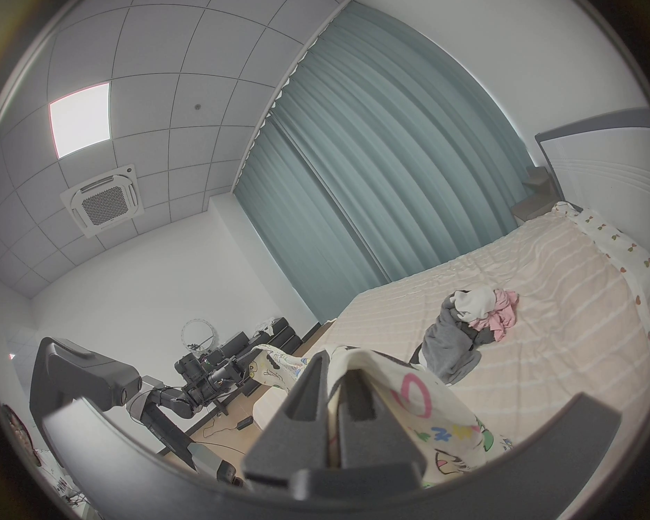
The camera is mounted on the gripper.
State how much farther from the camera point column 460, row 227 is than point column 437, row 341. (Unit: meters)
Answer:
0.73 m
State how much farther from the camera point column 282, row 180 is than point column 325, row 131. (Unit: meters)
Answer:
0.62 m
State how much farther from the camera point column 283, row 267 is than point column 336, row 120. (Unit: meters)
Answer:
1.52 m
